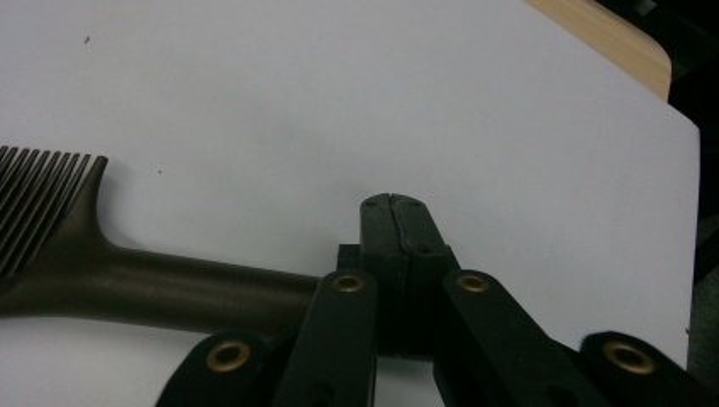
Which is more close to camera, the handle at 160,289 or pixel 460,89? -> That would be the handle at 160,289.
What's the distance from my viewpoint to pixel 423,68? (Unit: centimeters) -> Close to 16.3 centimeters.
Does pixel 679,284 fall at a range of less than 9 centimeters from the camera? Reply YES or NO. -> NO
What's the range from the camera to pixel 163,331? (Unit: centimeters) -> 10.1 centimeters or so.
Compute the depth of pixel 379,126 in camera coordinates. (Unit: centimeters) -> Pixel 379,126 sits about 14.5 centimeters away.
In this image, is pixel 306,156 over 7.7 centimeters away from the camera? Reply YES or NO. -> YES
